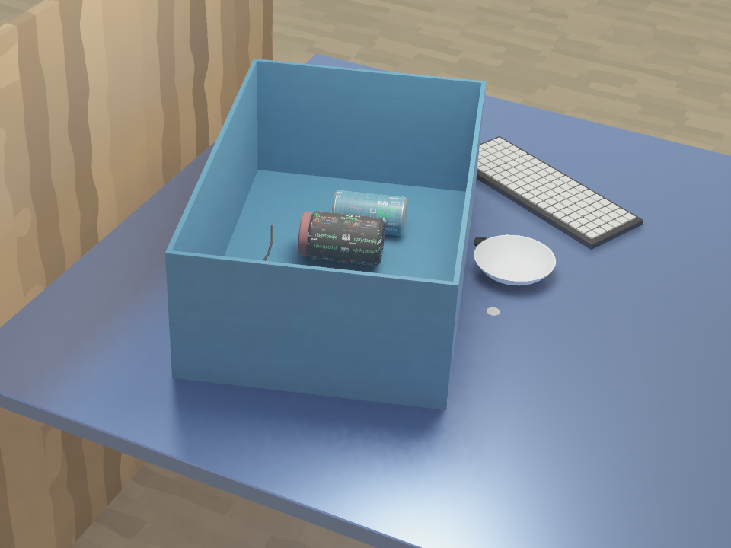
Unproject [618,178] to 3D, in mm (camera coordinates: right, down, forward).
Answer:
(463, -175, 2477)

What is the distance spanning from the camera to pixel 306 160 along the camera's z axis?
2.421 meters

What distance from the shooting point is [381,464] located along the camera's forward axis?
1.836 m

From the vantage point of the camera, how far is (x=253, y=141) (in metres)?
2.375

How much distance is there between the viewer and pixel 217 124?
276.4 centimetres

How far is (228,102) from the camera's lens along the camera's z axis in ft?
9.122

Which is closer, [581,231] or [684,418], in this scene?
[684,418]

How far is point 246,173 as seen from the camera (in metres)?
2.336

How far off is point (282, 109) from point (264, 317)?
23.57 inches

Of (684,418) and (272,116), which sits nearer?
(684,418)

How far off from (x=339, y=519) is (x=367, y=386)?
23.8 cm

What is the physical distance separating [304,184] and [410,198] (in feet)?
0.626

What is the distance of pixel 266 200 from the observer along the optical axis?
2.363 metres

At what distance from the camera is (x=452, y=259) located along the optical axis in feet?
7.337

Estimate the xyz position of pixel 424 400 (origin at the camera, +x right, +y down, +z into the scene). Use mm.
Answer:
(84, 180, 1928)

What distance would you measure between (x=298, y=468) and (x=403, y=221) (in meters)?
0.572

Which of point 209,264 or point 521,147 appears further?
point 521,147
